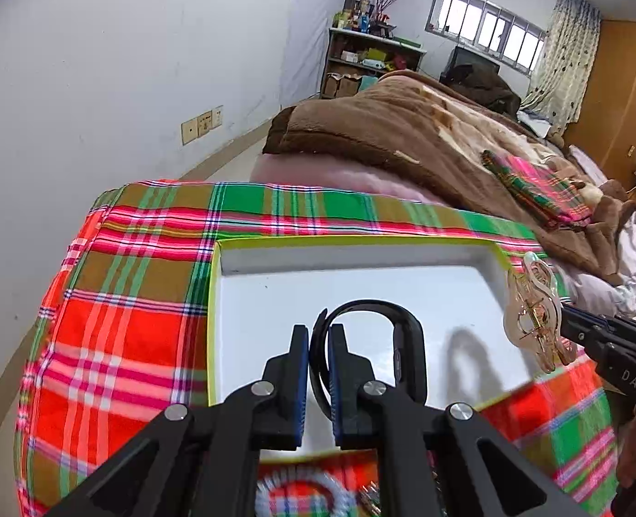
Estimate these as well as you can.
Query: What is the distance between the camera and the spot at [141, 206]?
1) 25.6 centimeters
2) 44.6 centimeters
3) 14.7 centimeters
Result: 1)
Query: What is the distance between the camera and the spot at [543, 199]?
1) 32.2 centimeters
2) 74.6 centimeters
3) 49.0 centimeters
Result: 3)
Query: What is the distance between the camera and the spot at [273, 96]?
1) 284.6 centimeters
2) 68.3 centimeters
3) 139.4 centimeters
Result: 3)
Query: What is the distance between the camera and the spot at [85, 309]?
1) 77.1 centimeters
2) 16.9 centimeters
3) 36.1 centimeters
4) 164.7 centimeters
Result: 2)
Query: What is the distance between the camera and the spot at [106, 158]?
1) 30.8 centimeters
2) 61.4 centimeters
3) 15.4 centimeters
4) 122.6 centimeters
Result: 2)
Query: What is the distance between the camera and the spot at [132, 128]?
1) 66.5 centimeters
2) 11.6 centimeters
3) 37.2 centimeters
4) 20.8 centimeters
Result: 1)
